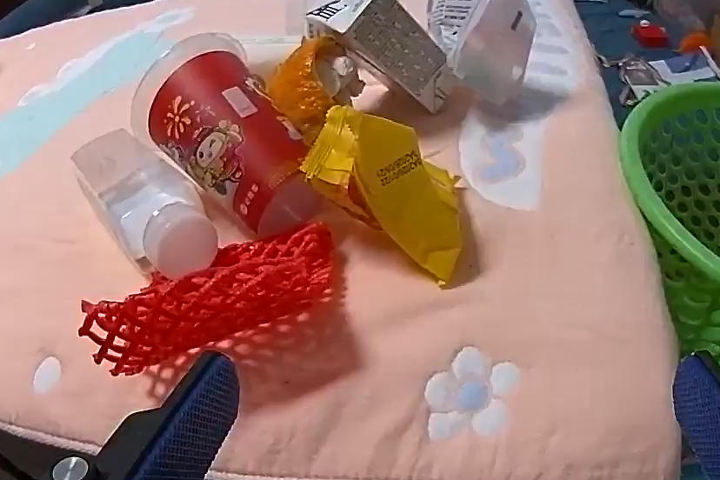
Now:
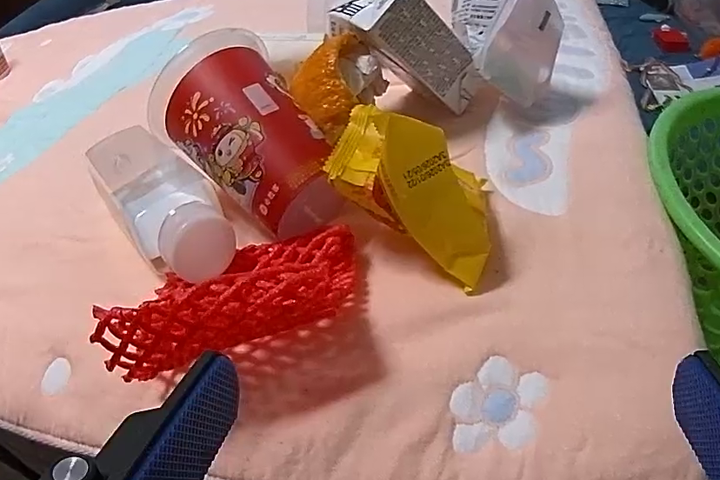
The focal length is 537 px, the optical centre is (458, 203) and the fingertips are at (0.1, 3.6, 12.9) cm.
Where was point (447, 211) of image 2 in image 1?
[420, 208]
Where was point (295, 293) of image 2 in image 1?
[273, 285]
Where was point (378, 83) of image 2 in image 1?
[354, 83]
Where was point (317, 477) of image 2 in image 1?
[299, 466]
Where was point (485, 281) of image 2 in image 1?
[458, 275]
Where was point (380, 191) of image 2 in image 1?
[355, 189]
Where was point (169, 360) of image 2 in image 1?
[154, 353]
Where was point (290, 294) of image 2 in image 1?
[268, 285]
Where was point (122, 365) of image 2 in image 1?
[109, 358]
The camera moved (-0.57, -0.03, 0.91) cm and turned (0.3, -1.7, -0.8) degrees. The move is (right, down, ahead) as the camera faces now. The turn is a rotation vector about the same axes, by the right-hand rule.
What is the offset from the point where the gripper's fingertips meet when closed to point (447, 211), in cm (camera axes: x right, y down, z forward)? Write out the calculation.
Match in image 1: (420, 208)
Lens distortion: small
Without the rotation = (420, 208) rotated by (-0.3, 1.7, 0.8) degrees = (436, 210)
Disparity in x = 436 − 447 = -11 px
Pixels from centre = 436 − 458 = -22 px
Depth = (focal length × move right − pixels from centre × move ahead) / disparity = (537 × (-0.57) − (-22) × 0.91) / (-11) = (-306.09 − (-20.02)) / (-11) = -286.07 / (-11) = 26.0 cm
Right of the camera = (x − centre x) × depth / focal length = (447 − 458) × 26.0 / 537 = -0.5 cm
Down from the camera = (y − centre y) × depth / focal length = (211 − 203) × 26.0 / 537 = 0.4 cm
From the fingertips = (right, down, depth) − fingertips = (-0.5, 0.4, 26.0) − (0.1, 3.6, 12.9) = (-0.6, -3.2, 13.1) cm
Would closing now pinch that exact spot? no
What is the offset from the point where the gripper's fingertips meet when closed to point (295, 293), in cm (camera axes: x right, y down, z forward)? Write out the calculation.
Match in image 1: (273, 285)
Lens distortion: small
Without the rotation = (273, 285) rotated by (-0.3, 1.7, 0.8) degrees = (289, 285)
Disparity in y = 285 − 293 = -8 px, too small to triangulate
Estimated depth ≈ 19.3 cm
Right of the camera ≈ -6.1 cm
Down from the camera ≈ 3.4 cm
From the fingertips = (right, down, depth) − fingertips = (-6.1, 3.4, 19.3) − (0.1, 3.6, 12.9) = (-6.2, -0.2, 6.4) cm
Would closing now pinch that exact spot? no
